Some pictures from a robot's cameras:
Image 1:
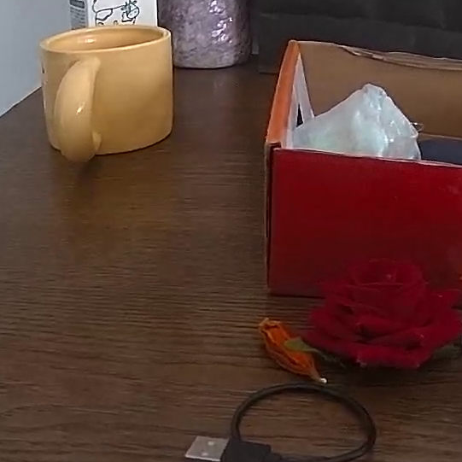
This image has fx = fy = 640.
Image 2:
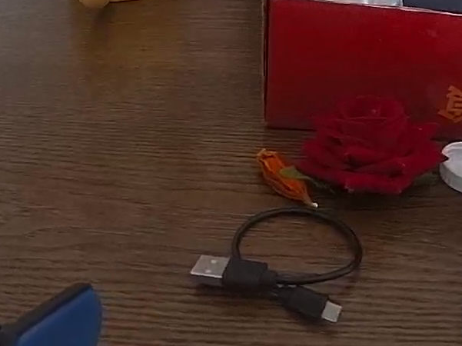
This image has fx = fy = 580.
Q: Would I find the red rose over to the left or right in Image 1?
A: right
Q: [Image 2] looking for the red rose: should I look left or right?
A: right
